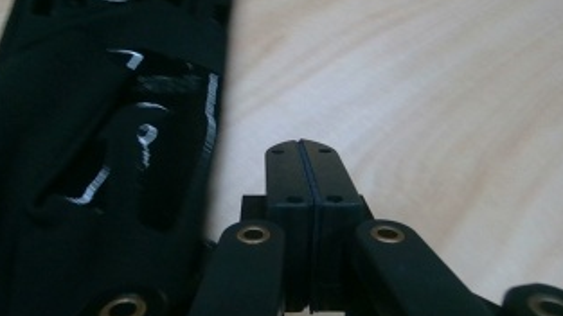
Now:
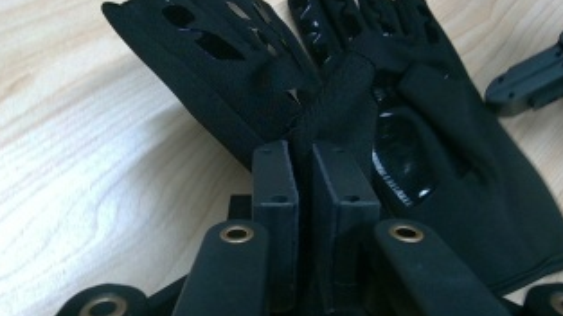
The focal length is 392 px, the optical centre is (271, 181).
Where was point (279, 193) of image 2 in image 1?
on the gripper
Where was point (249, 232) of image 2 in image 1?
on the gripper
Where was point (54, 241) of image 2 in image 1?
hidden
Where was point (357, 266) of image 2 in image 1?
on the gripper
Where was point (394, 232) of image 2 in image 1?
on the gripper
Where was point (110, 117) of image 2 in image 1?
[363, 80]
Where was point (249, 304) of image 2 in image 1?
on the gripper
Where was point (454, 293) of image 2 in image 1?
on the gripper
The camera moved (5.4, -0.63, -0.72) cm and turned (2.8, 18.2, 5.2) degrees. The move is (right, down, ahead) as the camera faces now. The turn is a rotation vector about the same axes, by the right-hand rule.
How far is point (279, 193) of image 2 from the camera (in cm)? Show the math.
In image 1: it moves with the camera, so can't triangulate
Estimated depth ≈ 8.8 cm
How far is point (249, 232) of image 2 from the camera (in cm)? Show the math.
In image 1: it moves with the camera, so can't triangulate
Estimated depth ≈ 7.7 cm
